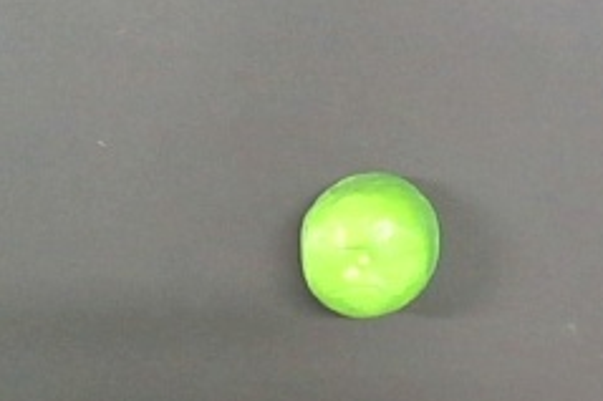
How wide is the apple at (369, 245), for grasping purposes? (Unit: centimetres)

It measures about 7.5 cm.

